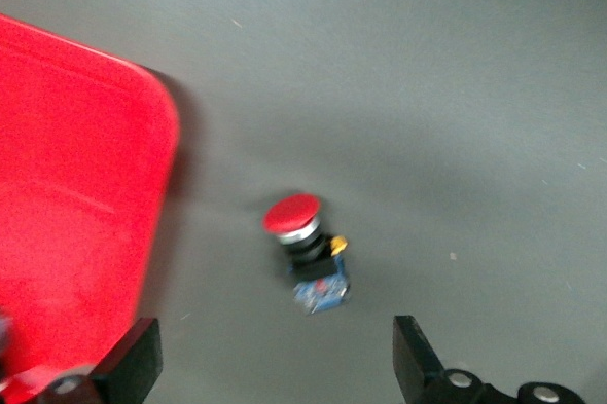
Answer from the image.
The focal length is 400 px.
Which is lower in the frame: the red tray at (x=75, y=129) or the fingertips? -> the fingertips
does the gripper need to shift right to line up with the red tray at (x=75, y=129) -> no
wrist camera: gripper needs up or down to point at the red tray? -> up
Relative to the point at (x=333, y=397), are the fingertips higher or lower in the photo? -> higher
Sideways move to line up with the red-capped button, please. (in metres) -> right: 0.003 metres
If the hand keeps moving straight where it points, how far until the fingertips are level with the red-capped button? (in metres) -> around 0.106 metres
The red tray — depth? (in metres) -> around 0.267 metres
